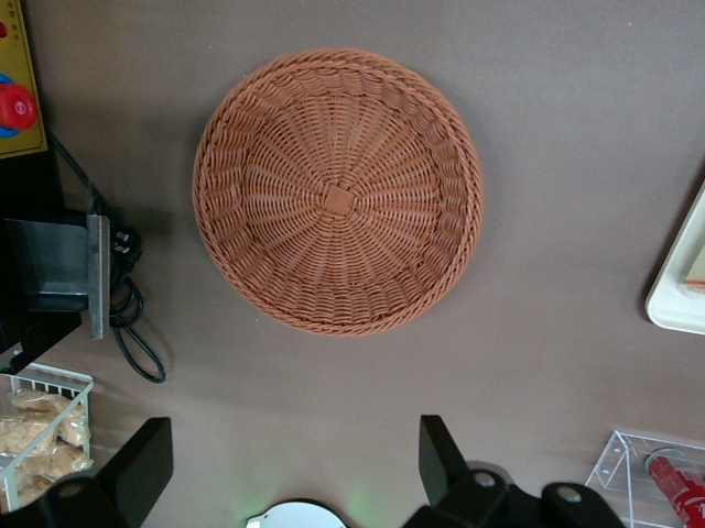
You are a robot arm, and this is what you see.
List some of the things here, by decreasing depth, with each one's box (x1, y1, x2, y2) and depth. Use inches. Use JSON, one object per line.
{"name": "bread in plastic bag", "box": [15, 440, 93, 482], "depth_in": 25.0}
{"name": "bread in plastic bag", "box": [12, 389, 90, 447], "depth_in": 24.6}
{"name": "bread in plastic bag", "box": [0, 476, 53, 514], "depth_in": 24.4}
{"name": "white plastic basket", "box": [0, 364, 94, 512], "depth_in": 24.1}
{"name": "clear plastic container", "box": [586, 431, 705, 528], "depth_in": 23.7}
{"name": "red can", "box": [646, 448, 705, 528], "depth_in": 21.2}
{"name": "white tray", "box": [646, 184, 705, 334], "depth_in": 19.4}
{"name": "round wicker basket", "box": [193, 50, 484, 336], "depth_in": 18.2}

